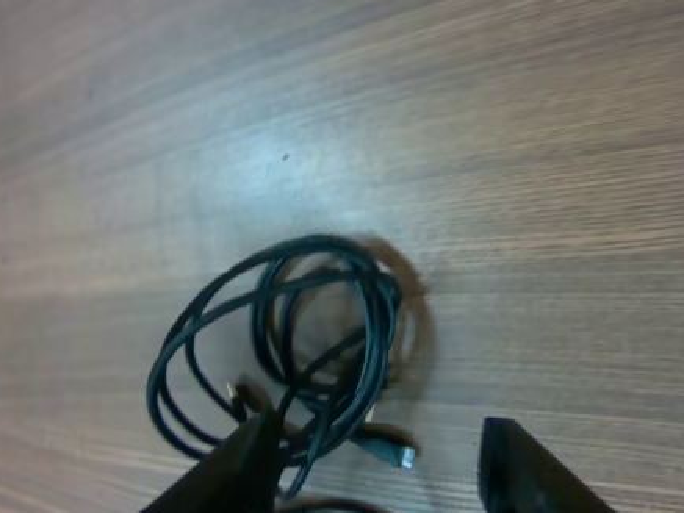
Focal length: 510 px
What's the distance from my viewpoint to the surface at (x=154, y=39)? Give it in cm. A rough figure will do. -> around 41 cm
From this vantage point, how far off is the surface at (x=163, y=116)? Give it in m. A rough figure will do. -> around 0.41 m
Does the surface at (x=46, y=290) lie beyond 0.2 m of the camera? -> yep
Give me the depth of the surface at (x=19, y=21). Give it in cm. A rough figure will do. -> around 51 cm
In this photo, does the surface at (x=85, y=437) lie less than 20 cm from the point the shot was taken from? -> nope
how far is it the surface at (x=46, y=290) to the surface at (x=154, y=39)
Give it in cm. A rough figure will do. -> around 25 cm
